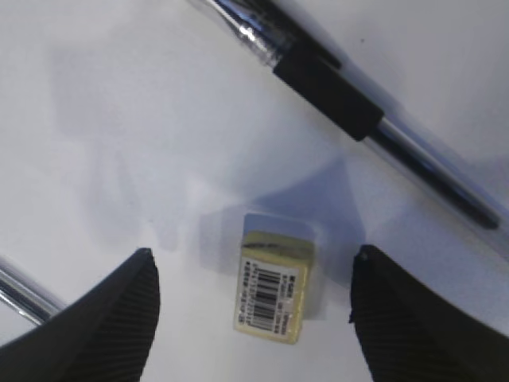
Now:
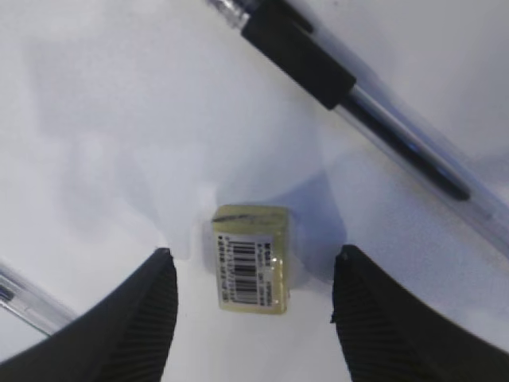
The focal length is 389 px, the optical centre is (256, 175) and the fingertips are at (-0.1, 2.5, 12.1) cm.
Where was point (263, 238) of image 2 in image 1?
[289, 271]
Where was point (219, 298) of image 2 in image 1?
[235, 319]
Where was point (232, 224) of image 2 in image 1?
[261, 252]
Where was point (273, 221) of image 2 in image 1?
[301, 256]
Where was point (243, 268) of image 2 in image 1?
[265, 295]
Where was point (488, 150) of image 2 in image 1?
out of view
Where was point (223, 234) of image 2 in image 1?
[251, 260]
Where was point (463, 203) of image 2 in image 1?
[491, 231]
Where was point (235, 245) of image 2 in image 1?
[261, 273]
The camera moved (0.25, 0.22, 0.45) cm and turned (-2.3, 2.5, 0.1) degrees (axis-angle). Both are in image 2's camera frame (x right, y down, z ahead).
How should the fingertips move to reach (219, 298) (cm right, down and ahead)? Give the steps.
Match in image 1: (235, 319)
Lens distortion: small
Without the rotation = (235, 319) rotated by (2.3, -2.5, -0.1) degrees = (219, 302)
Shift in y = 302 - 298 = 4 px, too small to triangulate
Estimated depth ≈ 12.7 cm
Right of the camera = (x - centre x) * depth / focal length = (219 - 256) * 12.7 / 389 = -1.2 cm
Down from the camera = (y - centre y) * depth / focal length = (298 - 175) * 12.7 / 389 = 4.0 cm
Offset = (right, down, depth) - fingertips = (-1.2, 4.0, 12.7) - (-0.1, 2.5, 12.1) = (-1.1, 1.5, 0.6) cm
Between the fingers? maybe
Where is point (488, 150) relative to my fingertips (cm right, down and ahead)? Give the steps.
Match in image 1: out of view, so can't triangulate
Estimated depth ≈ 10.5 cm
Right of the camera = (x - centre x) * depth / focal length = (488 - 256) * 10.5 / 389 = 6.3 cm
Down from the camera = (y - centre y) * depth / focal length = (150 - 175) * 10.5 / 389 = -0.7 cm
Offset = (right, down, depth) - fingertips = (6.3, -0.7, 10.5) - (-0.1, 2.5, 12.1) = (6.4, -3.2, -1.6) cm
Between the fingers? no
